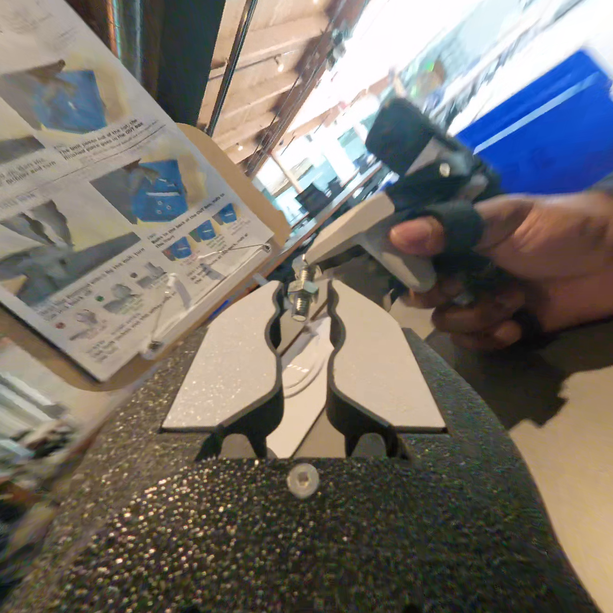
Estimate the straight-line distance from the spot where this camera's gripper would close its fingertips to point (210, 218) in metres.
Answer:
0.28

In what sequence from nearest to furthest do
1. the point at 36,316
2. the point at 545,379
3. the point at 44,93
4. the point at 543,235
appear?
the point at 543,235
the point at 545,379
the point at 36,316
the point at 44,93

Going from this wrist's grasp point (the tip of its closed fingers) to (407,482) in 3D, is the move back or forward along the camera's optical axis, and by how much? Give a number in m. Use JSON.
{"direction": "back", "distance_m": 0.094}

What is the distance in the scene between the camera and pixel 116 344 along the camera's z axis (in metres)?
0.28

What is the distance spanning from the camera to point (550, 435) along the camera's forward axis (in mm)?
135

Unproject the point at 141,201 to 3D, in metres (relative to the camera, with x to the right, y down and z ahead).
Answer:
(-0.208, -0.132, 0.325)

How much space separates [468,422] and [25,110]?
1.582ft

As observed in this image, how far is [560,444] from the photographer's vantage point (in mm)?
130

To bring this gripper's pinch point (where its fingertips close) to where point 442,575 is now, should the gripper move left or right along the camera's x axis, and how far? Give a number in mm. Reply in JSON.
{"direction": "right", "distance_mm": 21}

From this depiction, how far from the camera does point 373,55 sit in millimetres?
4931

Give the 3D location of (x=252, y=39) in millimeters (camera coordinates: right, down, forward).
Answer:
(-848, -4188, 4028)

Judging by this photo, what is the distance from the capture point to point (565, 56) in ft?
1.02

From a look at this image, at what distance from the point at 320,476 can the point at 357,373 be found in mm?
31

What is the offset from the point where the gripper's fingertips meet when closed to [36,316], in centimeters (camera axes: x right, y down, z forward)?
(-26.9, 2.1, 11.4)

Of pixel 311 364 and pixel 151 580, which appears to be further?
pixel 311 364

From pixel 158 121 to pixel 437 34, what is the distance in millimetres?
6437

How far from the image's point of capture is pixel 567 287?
0.482 ft

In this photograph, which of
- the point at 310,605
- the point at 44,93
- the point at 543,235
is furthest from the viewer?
the point at 44,93

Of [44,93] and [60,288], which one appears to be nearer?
[60,288]

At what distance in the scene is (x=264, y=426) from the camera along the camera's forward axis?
7.2 centimetres

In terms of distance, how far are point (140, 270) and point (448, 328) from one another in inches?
13.01

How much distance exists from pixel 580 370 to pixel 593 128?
0.20m

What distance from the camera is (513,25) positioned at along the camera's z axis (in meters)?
3.89

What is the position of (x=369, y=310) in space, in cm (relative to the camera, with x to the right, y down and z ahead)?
(2.5, 0.2, 10.2)

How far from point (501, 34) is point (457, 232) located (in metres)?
6.42

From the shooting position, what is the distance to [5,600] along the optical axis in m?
2.10

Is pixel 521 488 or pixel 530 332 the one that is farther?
pixel 530 332
